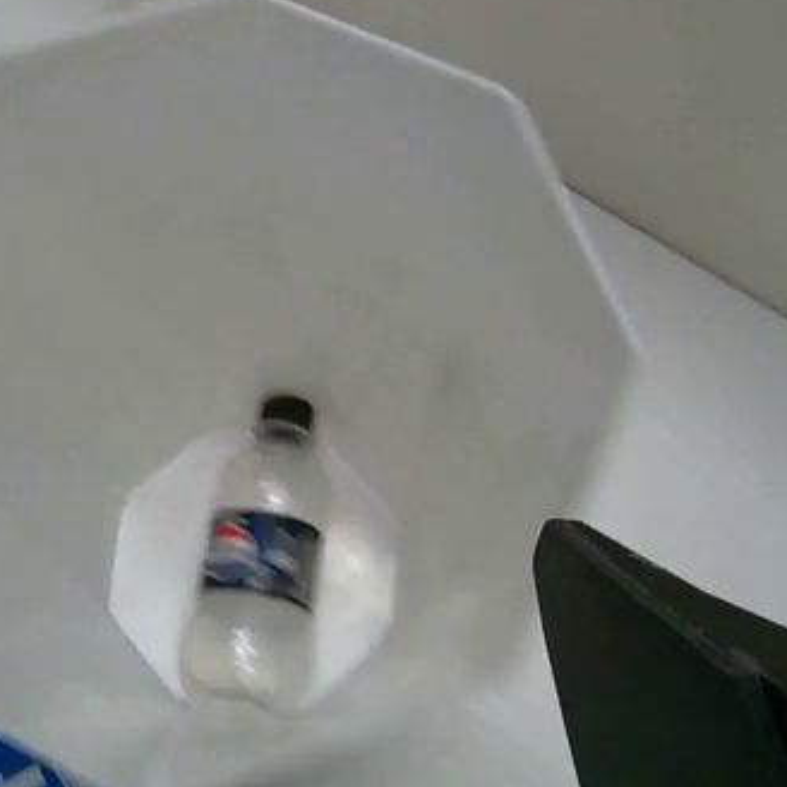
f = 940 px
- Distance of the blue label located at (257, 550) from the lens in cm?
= 44.8
